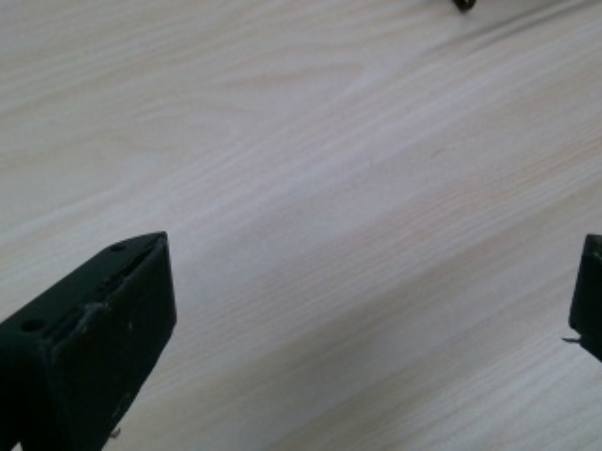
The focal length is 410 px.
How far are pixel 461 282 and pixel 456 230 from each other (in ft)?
0.075

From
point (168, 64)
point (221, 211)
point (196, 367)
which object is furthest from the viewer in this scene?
point (168, 64)

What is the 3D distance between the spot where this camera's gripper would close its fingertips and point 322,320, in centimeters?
5.8

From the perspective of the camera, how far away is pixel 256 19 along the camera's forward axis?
21.4 centimetres

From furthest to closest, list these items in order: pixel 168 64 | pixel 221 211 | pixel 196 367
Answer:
pixel 168 64 → pixel 221 211 → pixel 196 367

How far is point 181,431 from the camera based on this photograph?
0.148 metres

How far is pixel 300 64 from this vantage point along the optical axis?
20.3 centimetres

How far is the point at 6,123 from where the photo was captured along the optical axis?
0.648 feet

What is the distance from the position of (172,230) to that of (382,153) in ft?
0.322

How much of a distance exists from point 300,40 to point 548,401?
0.644 ft

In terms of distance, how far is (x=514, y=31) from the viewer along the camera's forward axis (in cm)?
20.6

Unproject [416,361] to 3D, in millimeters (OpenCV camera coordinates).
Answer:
(44, 52, 152)

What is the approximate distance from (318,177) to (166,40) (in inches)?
4.32

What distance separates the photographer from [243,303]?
0.535 feet

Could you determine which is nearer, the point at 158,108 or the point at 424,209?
the point at 424,209

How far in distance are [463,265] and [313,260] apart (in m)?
0.062

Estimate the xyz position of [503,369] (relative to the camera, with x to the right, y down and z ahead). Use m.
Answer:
(0.077, 0.055, 0.149)

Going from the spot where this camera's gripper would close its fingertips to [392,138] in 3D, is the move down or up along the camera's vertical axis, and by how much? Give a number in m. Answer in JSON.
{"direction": "up", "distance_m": 0.047}

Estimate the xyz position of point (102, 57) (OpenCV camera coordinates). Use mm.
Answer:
(-98, -84, 209)

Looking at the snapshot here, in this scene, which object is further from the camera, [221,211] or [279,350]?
[221,211]

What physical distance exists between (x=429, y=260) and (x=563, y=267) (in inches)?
2.23

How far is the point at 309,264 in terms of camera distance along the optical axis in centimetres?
16.7

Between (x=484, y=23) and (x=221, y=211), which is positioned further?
(x=484, y=23)

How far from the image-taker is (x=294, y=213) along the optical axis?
17.5 centimetres

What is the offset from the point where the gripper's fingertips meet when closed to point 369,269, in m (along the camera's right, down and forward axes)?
(0.009, 0.012, 0.054)

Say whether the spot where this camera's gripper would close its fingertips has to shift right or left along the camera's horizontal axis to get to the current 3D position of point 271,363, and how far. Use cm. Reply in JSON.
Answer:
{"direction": "left", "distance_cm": 3.0}

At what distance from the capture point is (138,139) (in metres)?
0.192
